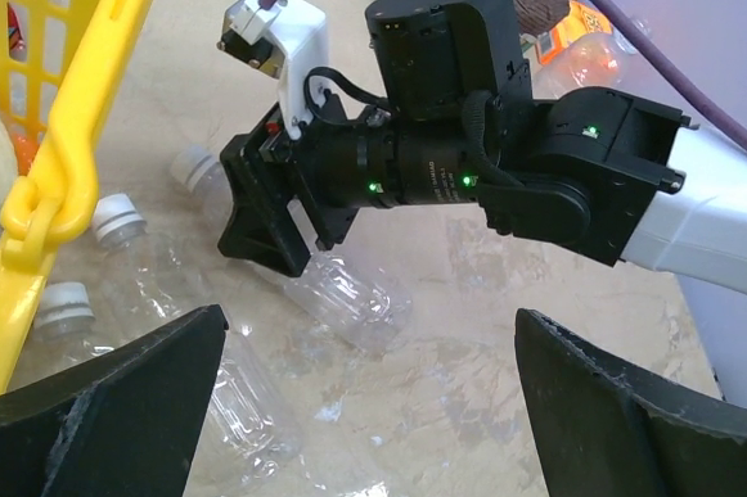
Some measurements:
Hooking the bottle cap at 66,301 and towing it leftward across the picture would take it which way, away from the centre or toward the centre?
away from the centre
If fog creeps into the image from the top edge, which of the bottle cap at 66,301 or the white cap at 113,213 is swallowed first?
the white cap
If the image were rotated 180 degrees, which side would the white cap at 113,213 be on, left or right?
right
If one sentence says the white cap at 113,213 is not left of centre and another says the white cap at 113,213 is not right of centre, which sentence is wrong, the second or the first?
the first
